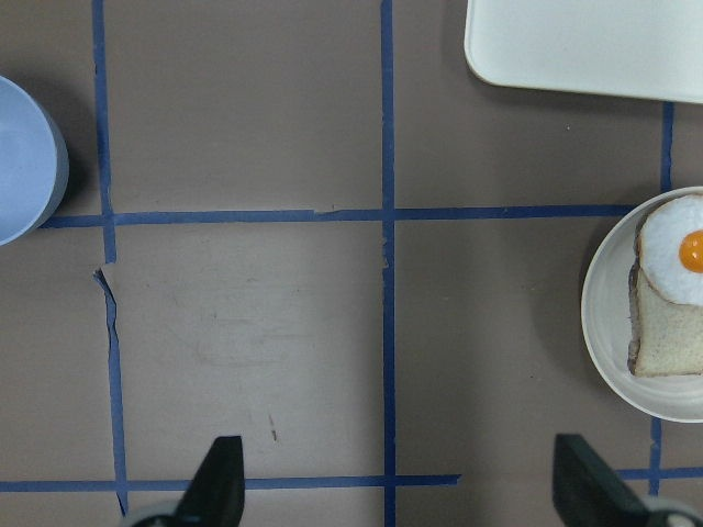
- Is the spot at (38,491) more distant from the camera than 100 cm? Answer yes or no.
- No
